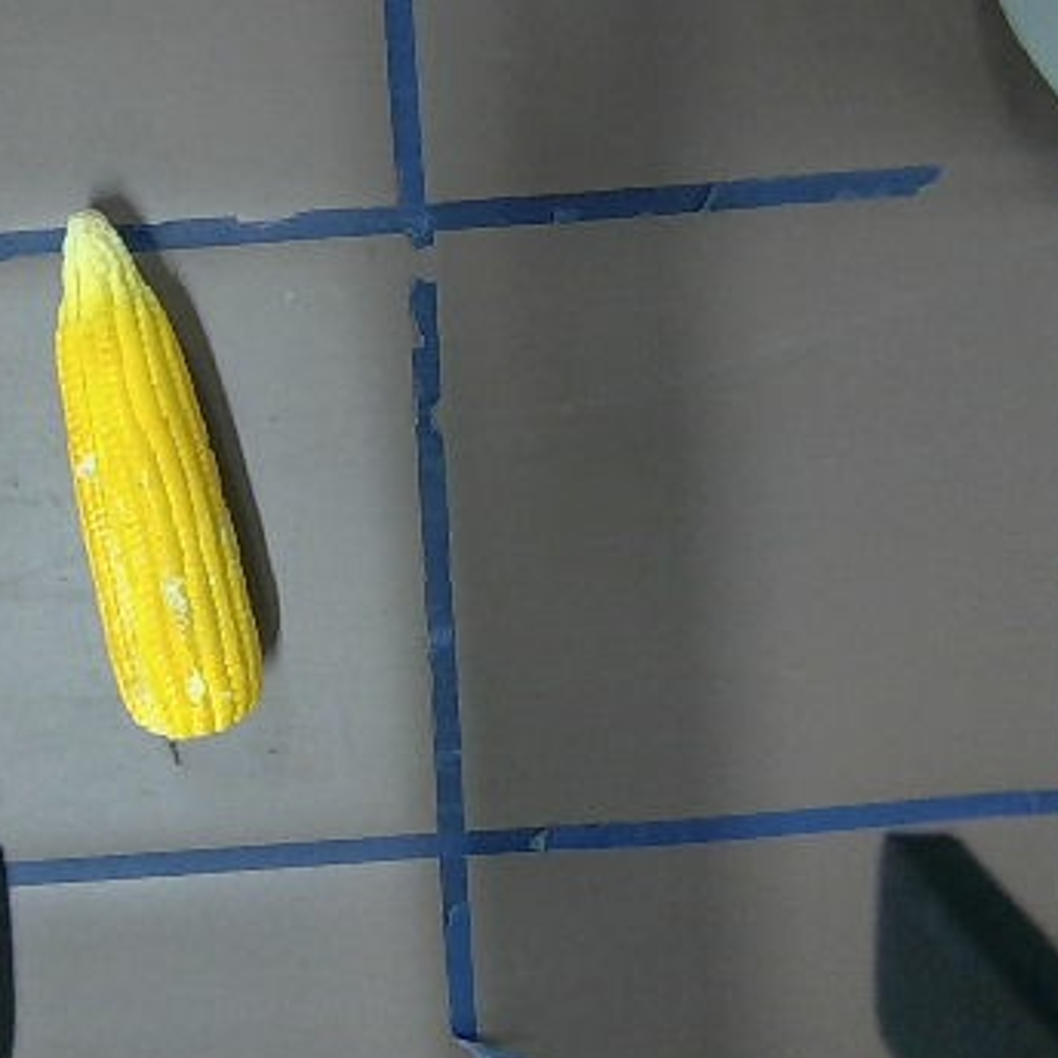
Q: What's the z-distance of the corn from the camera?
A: Estimated at 19.5 inches.
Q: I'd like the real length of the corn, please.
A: Approximately 7.5 inches.
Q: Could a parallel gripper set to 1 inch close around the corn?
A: No.
